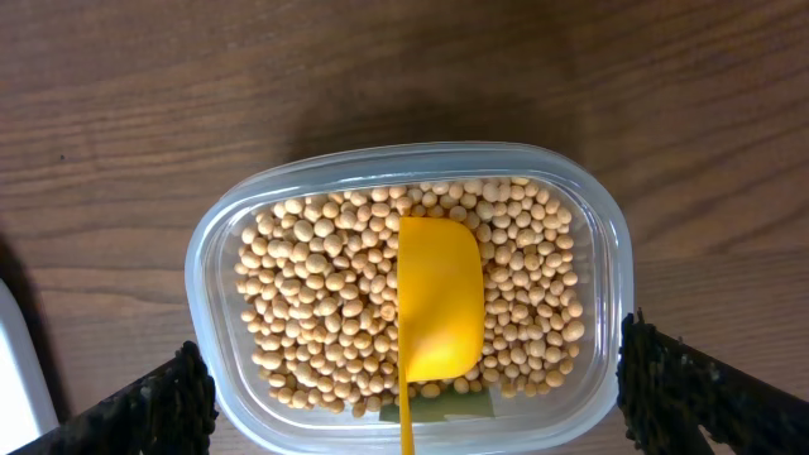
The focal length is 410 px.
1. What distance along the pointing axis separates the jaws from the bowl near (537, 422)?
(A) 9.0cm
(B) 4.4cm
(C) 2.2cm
B
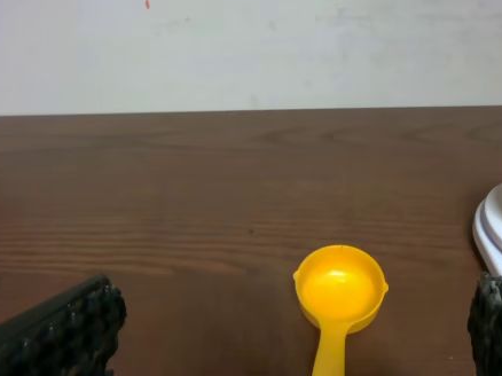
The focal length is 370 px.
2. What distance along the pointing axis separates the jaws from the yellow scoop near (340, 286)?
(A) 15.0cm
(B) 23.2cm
A
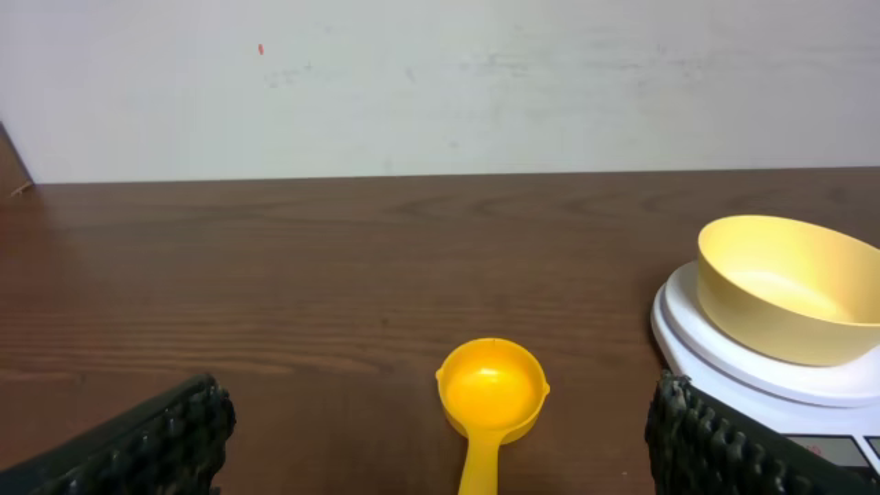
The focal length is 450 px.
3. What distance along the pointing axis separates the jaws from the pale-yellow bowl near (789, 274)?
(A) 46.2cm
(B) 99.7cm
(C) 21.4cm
C
